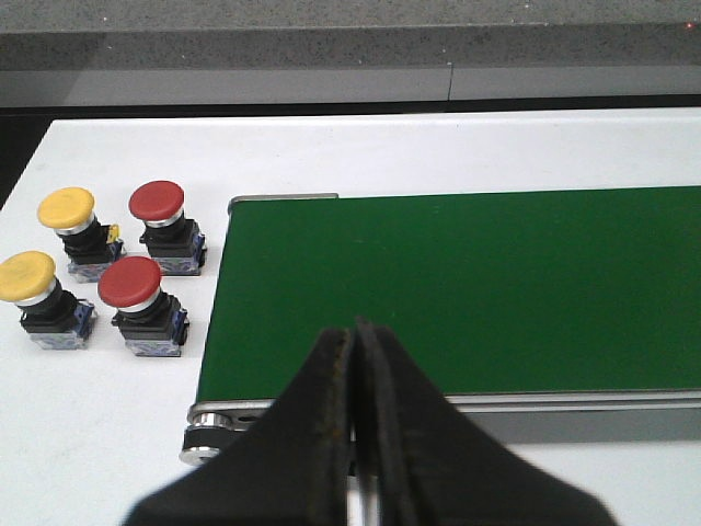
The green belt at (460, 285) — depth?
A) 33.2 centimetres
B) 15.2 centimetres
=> A
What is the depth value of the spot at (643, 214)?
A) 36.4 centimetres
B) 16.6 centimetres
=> A
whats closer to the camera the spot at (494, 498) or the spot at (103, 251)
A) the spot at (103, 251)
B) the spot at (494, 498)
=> B
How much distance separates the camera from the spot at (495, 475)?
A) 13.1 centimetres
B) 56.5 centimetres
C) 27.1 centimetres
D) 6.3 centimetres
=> D
